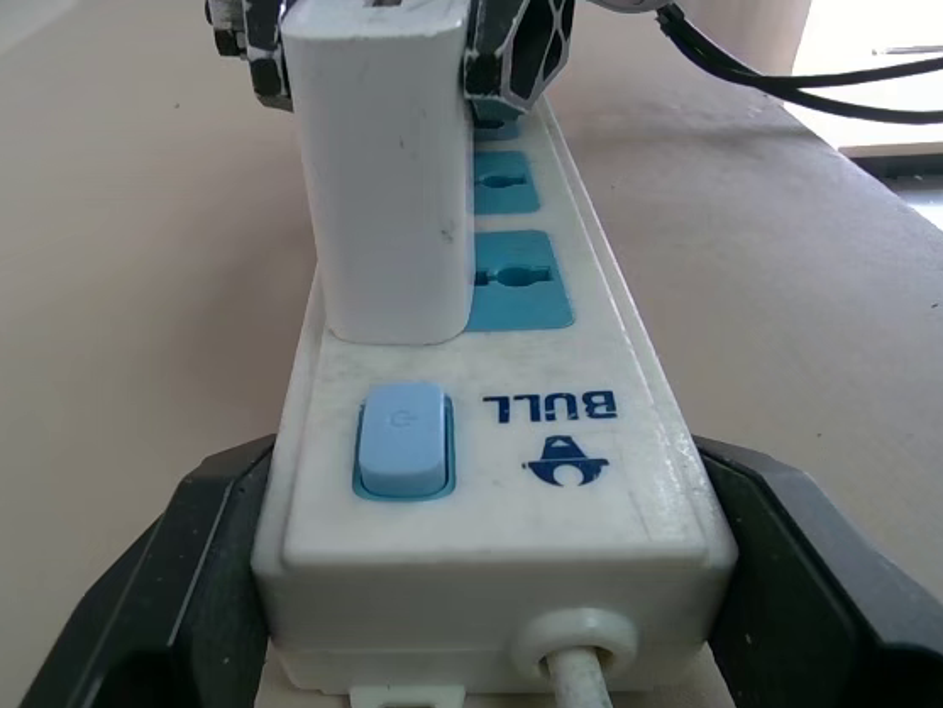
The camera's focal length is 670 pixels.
Any idea how wide the blue switch is (millimetres)? A rough figure will do. Reply in plain English.
I'd estimate 13 millimeters.
What's the distance from my viewpoint to the power strip (millimetres)? A rough figure will do. Reply in plain English.
The camera is 88 millimeters from the power strip.
How far does the blue switch lie from the point of view of this shot (millimetres)? A rough figure will do. Reply in plain English.
Roughly 88 millimeters from the viewpoint.
